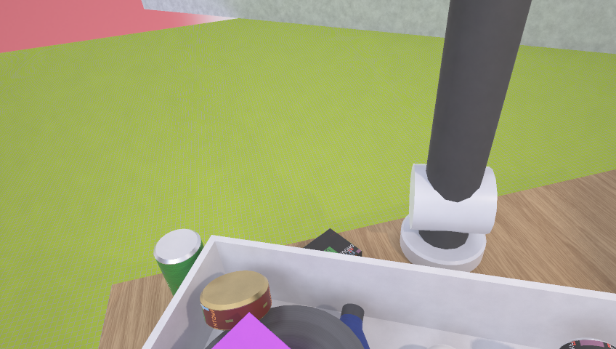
Looking through the camera, point [165, 321] is about 450mm away.
Comparing point [242, 285] and point [532, 276], the more distant object is point [532, 276].
The can near [234, 299] lies at roughly 451mm from the camera.
Judging by eye, point [381, 295] is 524mm from the camera.
A straight line from the can near [234, 299] to point [275, 194] would be 1370mm long.
Of point [275, 194] and point [175, 273], the one with the larger depth is point [275, 194].
From the lens, point [167, 269] is about 529mm away.
In the real scene, point [532, 276] and point [165, 321] are separated by 533mm, point to point.
